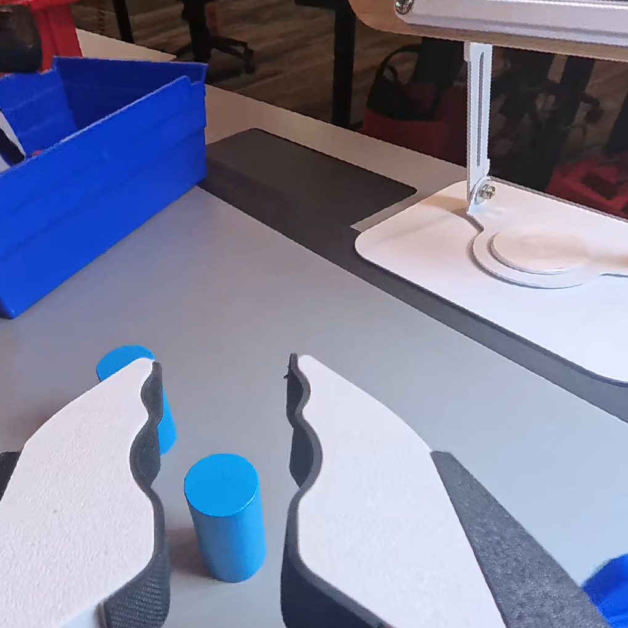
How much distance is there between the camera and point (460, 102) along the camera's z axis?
211.6 centimetres

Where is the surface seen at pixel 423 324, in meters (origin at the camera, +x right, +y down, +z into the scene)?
(0.068, 0.011, 0.353)

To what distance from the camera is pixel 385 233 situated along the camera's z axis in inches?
17.25

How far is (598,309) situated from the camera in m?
0.36

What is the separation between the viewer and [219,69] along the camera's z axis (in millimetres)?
3667

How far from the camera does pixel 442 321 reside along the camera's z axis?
35.6cm

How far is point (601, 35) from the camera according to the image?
277 millimetres

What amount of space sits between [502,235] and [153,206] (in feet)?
0.98

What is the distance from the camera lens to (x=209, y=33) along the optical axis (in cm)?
369.0

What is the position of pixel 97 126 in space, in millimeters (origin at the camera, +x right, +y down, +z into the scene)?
(-168, -138, 379)

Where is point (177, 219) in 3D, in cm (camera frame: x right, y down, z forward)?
(-13.6, -8.6, 47.7)

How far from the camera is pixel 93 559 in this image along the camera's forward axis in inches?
2.48

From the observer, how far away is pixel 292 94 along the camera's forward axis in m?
3.19
